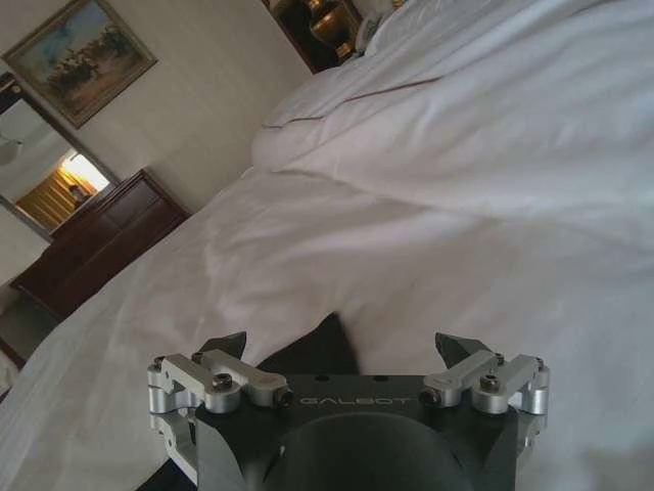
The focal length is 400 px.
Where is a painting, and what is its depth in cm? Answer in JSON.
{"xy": [83, 56], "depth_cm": 290.9}
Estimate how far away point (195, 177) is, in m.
3.35
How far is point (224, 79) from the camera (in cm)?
325.9
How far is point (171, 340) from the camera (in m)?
0.61
